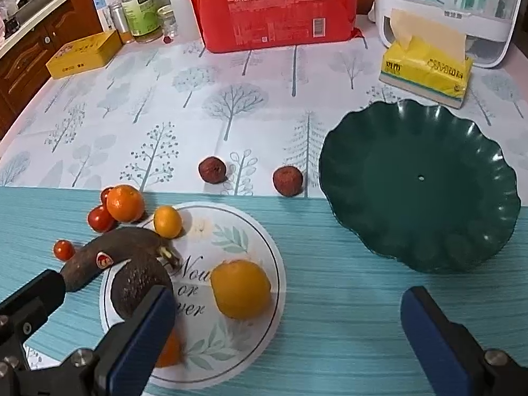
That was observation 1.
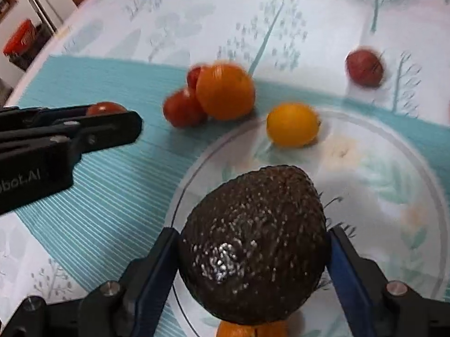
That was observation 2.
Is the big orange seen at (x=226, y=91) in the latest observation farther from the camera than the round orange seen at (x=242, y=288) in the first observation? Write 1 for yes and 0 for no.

0

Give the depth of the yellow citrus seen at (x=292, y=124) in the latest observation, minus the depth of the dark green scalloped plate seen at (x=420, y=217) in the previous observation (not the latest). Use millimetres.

-142 millimetres

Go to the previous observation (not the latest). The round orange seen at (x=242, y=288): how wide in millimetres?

49 millimetres

